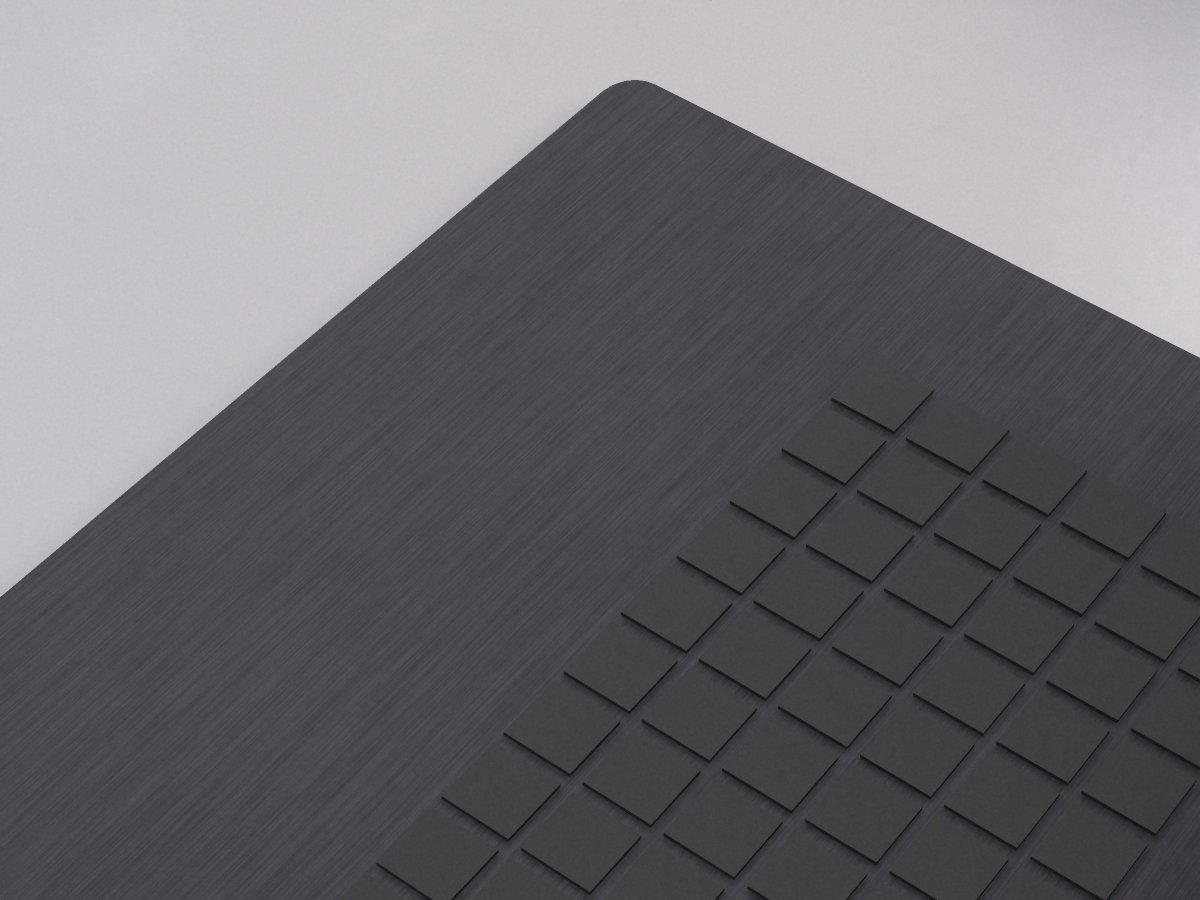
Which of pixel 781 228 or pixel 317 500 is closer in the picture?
pixel 317 500

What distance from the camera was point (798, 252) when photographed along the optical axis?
0.632 metres

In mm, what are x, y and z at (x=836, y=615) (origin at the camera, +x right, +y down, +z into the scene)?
(47, 33, 559)

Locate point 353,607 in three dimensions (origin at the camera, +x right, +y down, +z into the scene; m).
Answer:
(-0.049, 0.031, 0.558)

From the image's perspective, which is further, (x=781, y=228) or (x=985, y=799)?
(x=781, y=228)

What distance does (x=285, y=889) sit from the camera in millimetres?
512

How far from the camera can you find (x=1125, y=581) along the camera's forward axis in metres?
0.569

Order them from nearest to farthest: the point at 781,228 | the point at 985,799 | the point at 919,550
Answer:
the point at 985,799, the point at 919,550, the point at 781,228

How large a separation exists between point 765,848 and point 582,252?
0.541 feet

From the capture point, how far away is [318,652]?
0.550m

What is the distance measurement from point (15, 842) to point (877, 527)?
18.4 cm

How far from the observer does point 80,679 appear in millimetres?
543

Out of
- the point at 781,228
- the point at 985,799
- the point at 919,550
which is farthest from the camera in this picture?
the point at 781,228

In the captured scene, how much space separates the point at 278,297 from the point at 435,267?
0.124 feet

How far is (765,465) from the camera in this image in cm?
58.6

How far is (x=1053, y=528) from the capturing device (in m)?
0.578

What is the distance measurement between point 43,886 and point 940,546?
0.631ft

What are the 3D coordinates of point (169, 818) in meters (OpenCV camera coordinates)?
(-0.080, 0.069, 0.522)

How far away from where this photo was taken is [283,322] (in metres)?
0.629

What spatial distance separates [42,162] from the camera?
66.3 cm

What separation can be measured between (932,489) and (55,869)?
0.196 meters

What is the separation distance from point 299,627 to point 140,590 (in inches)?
1.32
